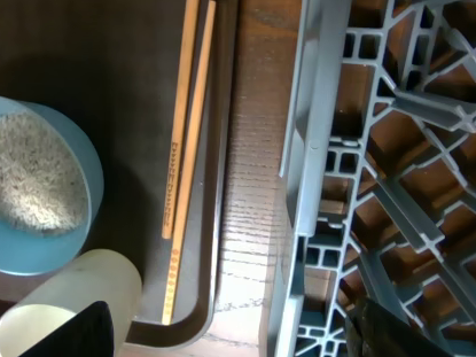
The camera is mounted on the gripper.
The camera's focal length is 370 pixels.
What's the planar correction from the current tool axis to the black tray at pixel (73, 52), in cm?
It needs 10.0cm to the left and 5.6cm up.
Are my fingertips within 10cm of the light blue bowl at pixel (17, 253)?
No
How far from the camera would you say the rice is, in cm?
Close to 26.3cm.
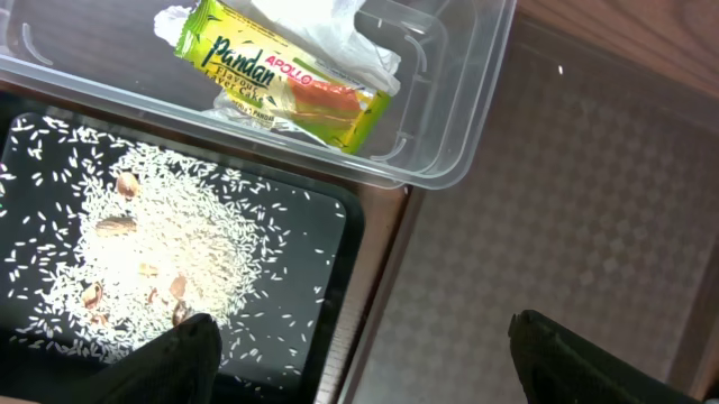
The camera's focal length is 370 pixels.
What's the planar correction from the current tool axis to the yellow-green wrapper, in cm?
It needs 5.5cm to the left and 3.6cm up.
Are my fingertips within 66cm of the black tray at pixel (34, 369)?
Yes
How far from the camera would you say the yellow-green wrapper is, in cm?
Close to 24.8cm.
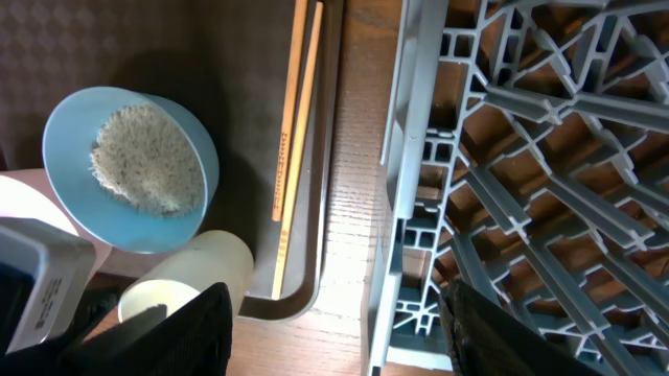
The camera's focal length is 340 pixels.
Are my fingertips within 32cm of the light blue bowl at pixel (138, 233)?
Yes
How far from the camera would you say the rice is, in cm?
Close to 26.1cm.
